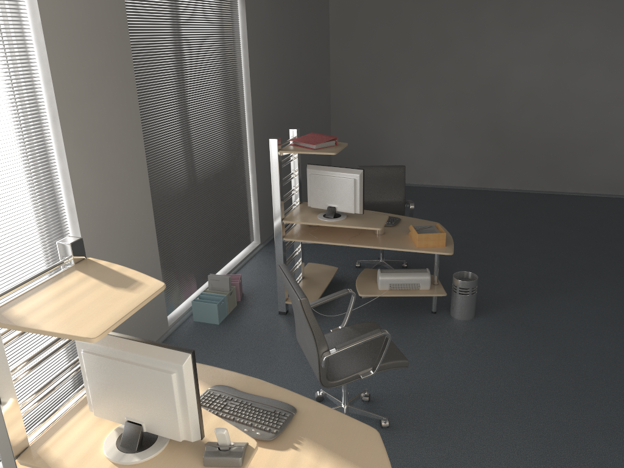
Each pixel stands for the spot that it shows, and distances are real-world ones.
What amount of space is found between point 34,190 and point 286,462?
215 centimetres

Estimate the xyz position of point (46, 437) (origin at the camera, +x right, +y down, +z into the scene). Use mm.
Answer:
(-1030, 791, 2097)

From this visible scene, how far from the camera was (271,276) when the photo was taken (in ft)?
18.3

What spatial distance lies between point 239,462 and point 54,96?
7.84 feet

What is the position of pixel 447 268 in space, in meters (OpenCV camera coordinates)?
(1.42, 0.36, 5.65)

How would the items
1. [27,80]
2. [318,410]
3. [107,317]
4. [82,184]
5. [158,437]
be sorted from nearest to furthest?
1. [107,317]
2. [158,437]
3. [318,410]
4. [27,80]
5. [82,184]

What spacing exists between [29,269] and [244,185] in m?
3.01

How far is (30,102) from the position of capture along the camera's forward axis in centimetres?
308

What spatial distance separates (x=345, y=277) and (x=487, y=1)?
4692 millimetres

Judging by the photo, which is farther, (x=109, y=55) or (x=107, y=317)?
(x=109, y=55)

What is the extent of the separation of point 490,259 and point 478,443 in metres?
2.93

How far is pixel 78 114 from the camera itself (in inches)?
132

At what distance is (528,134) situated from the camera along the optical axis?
26.1ft

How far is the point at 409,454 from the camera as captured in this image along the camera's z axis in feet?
10.4

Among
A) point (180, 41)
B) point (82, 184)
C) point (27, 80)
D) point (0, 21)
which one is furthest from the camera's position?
point (180, 41)

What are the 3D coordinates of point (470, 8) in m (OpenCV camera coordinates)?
(2.23, -3.17, 7.62)

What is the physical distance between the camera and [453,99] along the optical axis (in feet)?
26.5

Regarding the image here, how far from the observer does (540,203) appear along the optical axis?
767cm

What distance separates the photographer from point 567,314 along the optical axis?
15.4 feet

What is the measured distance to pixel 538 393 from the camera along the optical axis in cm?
368

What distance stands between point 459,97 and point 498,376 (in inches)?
207

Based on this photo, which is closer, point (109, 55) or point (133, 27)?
point (109, 55)

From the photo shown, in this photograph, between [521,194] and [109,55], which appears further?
[521,194]
